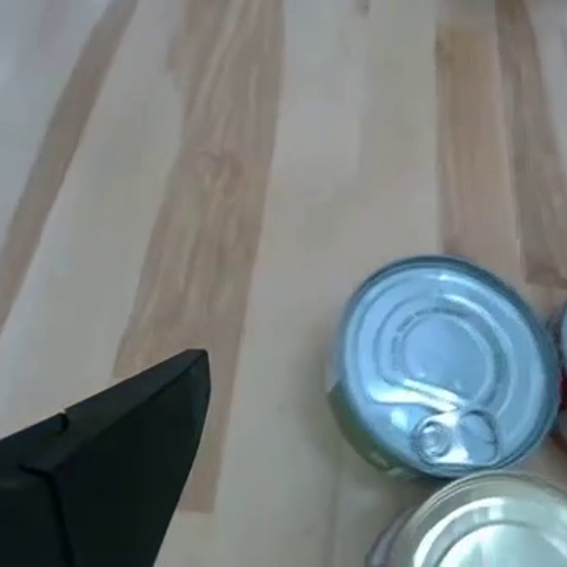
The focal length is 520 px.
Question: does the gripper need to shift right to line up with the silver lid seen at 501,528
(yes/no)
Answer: yes

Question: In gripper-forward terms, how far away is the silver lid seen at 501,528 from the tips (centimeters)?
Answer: 2.6

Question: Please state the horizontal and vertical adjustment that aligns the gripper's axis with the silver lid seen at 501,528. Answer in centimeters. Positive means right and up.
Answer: (3.8, -7.1)

